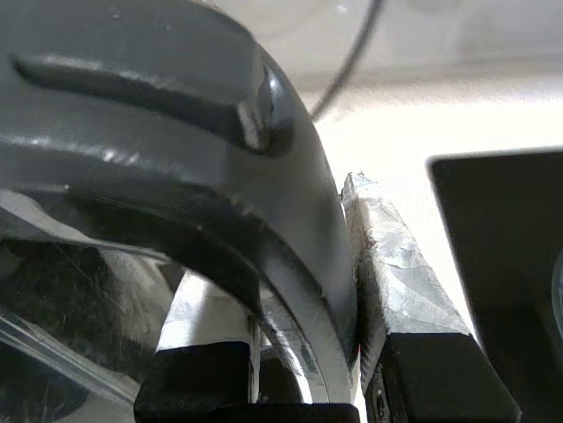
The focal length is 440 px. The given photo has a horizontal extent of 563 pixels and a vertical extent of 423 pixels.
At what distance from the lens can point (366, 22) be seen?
347 millimetres

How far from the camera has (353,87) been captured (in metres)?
0.40

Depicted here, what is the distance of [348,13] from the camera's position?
34.1 cm

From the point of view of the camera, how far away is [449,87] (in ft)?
1.34

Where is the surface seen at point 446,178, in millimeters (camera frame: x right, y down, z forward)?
(153, -31, 418)

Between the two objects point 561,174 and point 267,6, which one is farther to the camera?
point 561,174

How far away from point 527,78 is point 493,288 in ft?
0.65

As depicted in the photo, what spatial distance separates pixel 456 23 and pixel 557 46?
0.334 feet

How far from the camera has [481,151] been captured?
433mm

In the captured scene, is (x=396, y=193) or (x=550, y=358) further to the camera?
(x=396, y=193)

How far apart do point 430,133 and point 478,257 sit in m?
0.13

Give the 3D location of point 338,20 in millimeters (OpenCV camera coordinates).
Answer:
(44, -148, 344)

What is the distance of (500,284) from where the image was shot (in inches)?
14.09

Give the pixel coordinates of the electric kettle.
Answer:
(48, 134)

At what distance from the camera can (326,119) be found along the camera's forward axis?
1.384 ft

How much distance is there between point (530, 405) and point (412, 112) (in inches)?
10.26

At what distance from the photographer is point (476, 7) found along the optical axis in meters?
0.35

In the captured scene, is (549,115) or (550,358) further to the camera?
(549,115)
